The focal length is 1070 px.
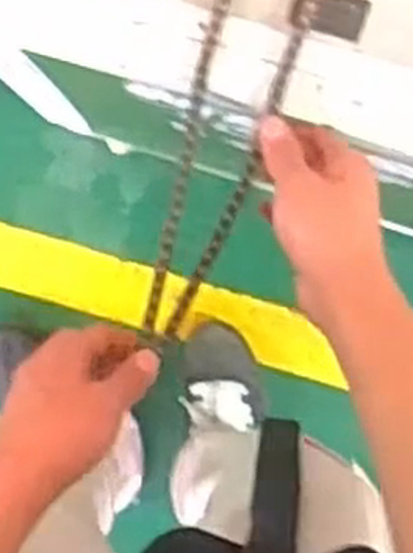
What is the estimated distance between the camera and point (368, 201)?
2.101 feet

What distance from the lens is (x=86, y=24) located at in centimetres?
69.8

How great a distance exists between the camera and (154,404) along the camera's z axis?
154.9cm

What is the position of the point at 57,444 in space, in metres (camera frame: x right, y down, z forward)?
(-0.081, 0.090, 0.593)

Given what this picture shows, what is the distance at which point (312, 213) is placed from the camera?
0.624 meters

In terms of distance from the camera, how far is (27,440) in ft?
1.927

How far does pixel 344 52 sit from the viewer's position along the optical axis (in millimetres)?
685

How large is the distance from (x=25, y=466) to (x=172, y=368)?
1008 millimetres

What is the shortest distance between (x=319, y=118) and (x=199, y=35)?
0.095 meters

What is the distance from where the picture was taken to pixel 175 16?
68.7cm

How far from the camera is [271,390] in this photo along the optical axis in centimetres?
151.9

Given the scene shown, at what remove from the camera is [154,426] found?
5.087 ft

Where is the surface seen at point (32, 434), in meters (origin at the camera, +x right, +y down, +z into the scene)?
(-0.095, 0.085, 0.591)

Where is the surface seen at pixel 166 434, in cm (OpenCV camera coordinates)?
(-5.7, 21.8, 153.8)
